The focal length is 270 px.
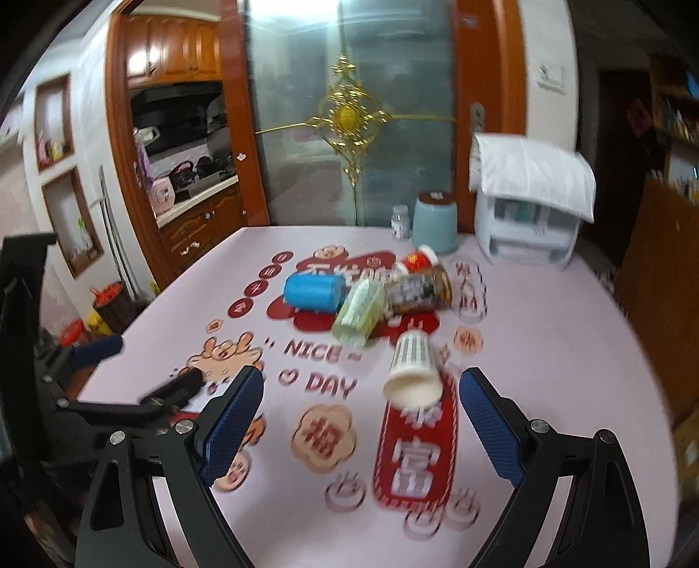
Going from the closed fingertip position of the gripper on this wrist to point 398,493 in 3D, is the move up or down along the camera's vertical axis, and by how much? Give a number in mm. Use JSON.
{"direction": "down", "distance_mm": 179}

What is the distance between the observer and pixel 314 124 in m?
0.652

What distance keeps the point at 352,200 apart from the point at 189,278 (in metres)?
0.541

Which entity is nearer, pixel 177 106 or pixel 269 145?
pixel 269 145

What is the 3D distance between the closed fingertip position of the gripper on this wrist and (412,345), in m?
0.221

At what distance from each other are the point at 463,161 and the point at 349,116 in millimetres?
338

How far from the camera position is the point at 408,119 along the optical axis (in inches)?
23.66

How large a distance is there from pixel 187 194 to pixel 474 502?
1987mm

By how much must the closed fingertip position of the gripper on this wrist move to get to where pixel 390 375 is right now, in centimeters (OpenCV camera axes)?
(3.2, 5.1, 17.6)

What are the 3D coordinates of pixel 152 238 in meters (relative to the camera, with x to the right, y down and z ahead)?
(-1.104, -0.324, 1.067)

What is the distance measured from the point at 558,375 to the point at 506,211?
0.366 metres

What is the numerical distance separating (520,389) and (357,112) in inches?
29.40

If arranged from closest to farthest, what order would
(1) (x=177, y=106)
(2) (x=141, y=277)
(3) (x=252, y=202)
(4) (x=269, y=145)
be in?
(4) (x=269, y=145) → (3) (x=252, y=202) → (2) (x=141, y=277) → (1) (x=177, y=106)

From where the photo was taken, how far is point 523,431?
0.070 m

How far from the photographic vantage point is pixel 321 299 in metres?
0.457

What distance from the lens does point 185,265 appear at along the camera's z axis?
54.68 inches

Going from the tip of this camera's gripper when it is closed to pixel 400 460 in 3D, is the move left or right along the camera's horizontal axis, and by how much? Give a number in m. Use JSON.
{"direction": "right", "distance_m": 0.044}

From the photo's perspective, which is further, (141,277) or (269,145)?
(141,277)

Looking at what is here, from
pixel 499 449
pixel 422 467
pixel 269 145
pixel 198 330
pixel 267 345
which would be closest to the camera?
pixel 499 449

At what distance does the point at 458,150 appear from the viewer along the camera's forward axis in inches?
23.82

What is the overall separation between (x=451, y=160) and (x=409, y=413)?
65.7 centimetres

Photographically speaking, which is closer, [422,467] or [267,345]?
[422,467]

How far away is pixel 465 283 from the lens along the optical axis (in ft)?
1.755

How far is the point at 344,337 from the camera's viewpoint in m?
0.413

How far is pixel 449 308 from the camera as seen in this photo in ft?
1.568

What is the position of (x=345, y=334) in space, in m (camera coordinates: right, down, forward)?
(-0.024, 0.053, 0.408)

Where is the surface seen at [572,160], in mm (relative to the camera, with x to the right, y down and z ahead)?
(475, -316, 402)
